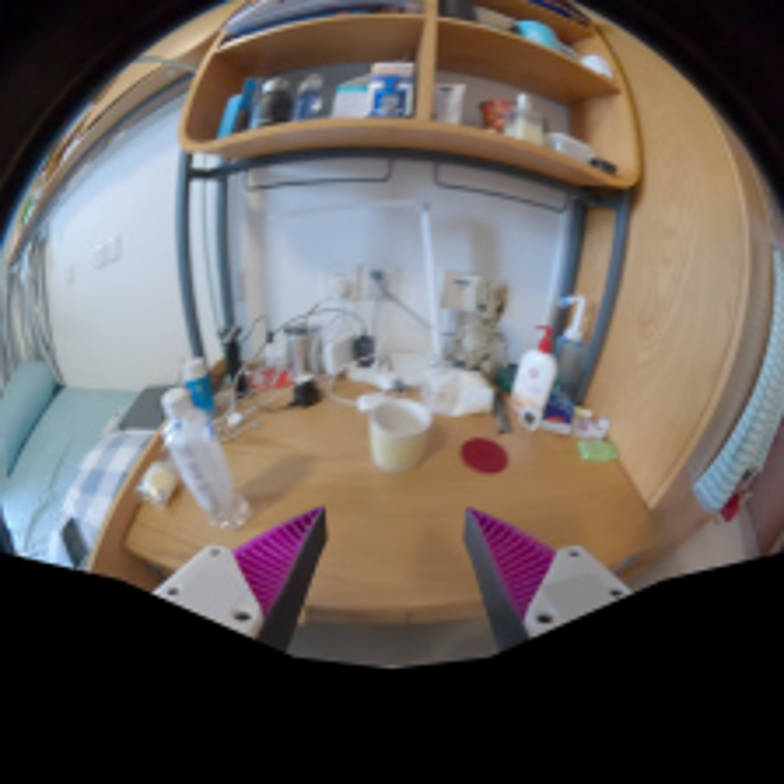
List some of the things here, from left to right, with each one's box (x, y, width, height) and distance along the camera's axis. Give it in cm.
- clear plastic bottle: [161, 388, 87, 140], 26.0 cm
- blue bottle: [182, 357, 32, 59], 48.5 cm
- black power adapter: [290, 378, 32, 28], 58.3 cm
- white power strip: [346, 368, 50, 24], 65.6 cm
- black power adapter: [354, 336, 20, 32], 65.7 cm
- white cup: [371, 399, 59, 73], 51.3 cm
- white tissue pack: [420, 368, 74, 48], 57.4 cm
- plush toy: [452, 280, 56, 98], 63.9 cm
- red round coaster: [462, 438, 46, 34], 50.0 cm
- green sticky note: [578, 441, 42, 21], 49.2 cm

